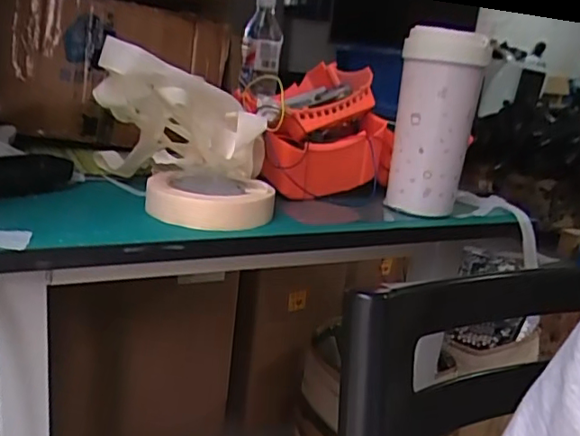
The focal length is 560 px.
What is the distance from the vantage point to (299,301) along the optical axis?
1262mm

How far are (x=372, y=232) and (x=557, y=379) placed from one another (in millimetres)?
279

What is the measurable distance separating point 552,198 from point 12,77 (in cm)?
256.4

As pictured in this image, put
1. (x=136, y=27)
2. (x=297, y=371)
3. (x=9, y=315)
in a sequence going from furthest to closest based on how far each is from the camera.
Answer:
(x=297, y=371) > (x=136, y=27) > (x=9, y=315)

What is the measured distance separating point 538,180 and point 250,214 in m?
2.485

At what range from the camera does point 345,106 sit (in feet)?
1.897

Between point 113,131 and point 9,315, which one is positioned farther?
point 113,131

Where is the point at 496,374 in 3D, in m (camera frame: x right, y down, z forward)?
(0.146, 0.110, 0.397)

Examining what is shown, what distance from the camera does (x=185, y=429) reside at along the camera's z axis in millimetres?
1180

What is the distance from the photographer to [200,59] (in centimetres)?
74.5

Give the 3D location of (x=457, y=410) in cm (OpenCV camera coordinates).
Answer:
(11.1, 12.8, 37.5)

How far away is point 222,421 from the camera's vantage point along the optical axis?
1.217m

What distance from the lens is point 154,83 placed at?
1.563 feet

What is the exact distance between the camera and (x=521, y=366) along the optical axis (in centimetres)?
40.8

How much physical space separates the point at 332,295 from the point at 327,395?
0.237 meters

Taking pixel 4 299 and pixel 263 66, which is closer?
pixel 4 299

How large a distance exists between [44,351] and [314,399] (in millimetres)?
781

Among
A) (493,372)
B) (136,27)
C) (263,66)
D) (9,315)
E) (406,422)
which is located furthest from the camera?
(263,66)

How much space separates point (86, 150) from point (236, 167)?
26.3 centimetres

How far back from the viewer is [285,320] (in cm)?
124.6

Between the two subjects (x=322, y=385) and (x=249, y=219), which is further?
(x=322, y=385)

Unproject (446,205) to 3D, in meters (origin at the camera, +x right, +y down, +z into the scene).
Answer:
(0.158, -0.012, 0.571)

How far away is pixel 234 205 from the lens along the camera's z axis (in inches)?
18.62
